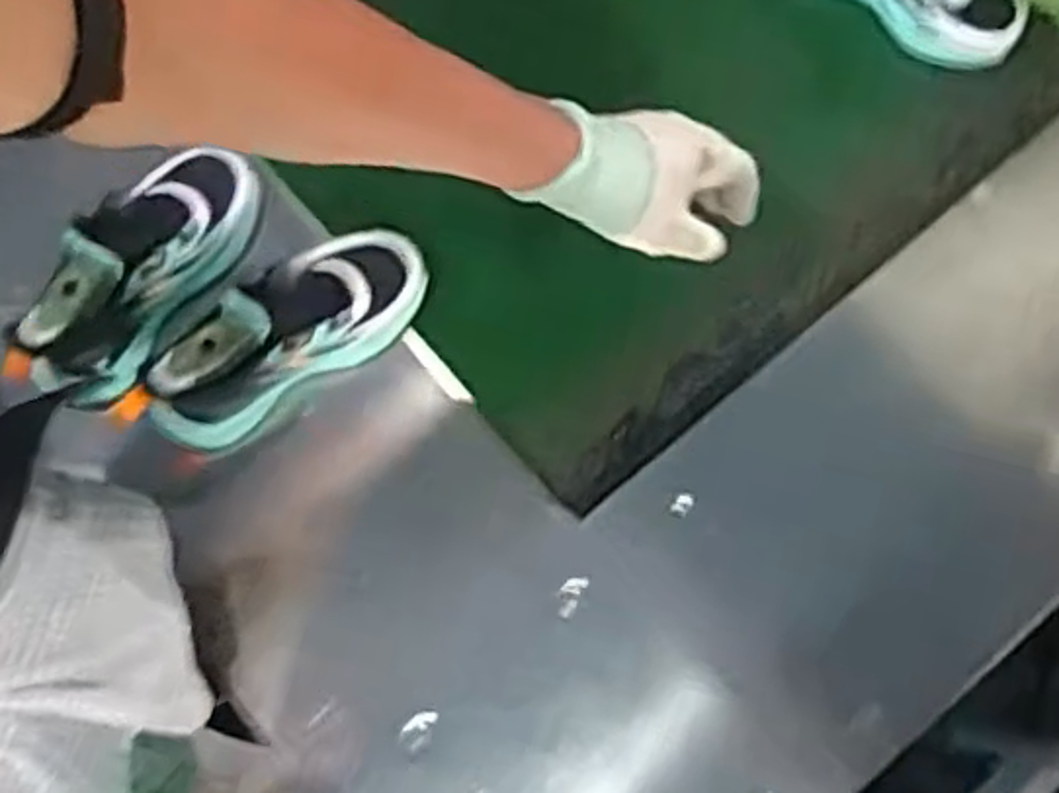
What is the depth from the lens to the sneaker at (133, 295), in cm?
72.1
